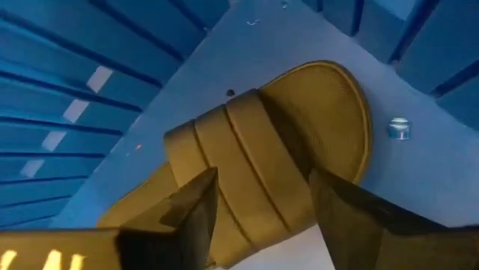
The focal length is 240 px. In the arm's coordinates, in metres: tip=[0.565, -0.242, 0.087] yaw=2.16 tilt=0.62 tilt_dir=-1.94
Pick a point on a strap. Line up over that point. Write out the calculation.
Strap: at (247, 172)
Spot straight below the gripper: (283, 176)
Gap right in the picture ≈ -0.020 m
Gap up in the picture ≈ 0.003 m
Picture right, in the arm's axes = (cos(yaw), sin(yaw)) = (cos(2.16), sin(2.16)) = (-0.556, 0.831)
Picture up, in the arm's axes = (-sin(yaw), cos(yaw)) = (-0.831, -0.556)
Move = gap right × picture right + gap up × picture up = -0.020 × (-0.556, 0.831) + 0.003 × (-0.831, -0.556) = (0.009, -0.018) m
New position = tip + move = (0.565, -0.242) + (0.009, -0.018) = (0.574, -0.260) m
Distance to move = √(0.009² + (-0.018)²) = 0.02012 m
Lined up to begin with (within 0.02 m)? 0.02012 ≥ 0.02, so no
